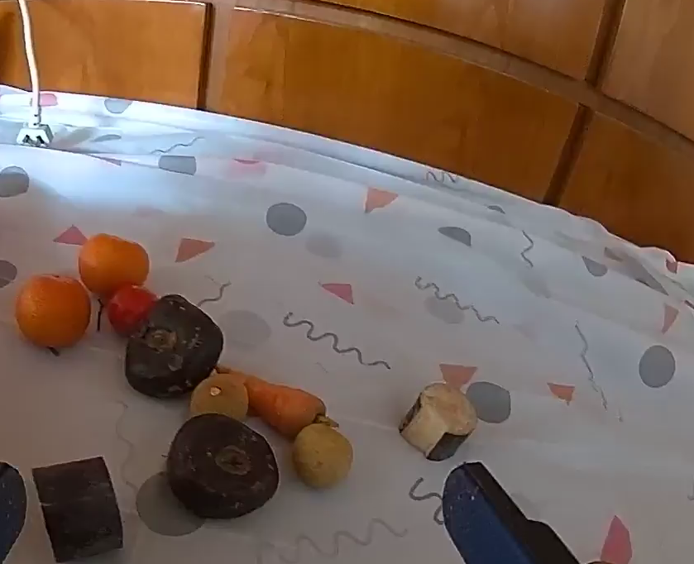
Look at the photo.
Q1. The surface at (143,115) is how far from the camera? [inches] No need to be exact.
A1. 19 inches

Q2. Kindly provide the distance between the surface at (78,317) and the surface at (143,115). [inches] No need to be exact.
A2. 13 inches

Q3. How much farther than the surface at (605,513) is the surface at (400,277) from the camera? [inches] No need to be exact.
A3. 5 inches

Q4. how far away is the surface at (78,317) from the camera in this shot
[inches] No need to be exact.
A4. 9 inches

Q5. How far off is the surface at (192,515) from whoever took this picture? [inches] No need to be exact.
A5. 7 inches

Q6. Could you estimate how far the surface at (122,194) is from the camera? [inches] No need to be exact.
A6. 14 inches

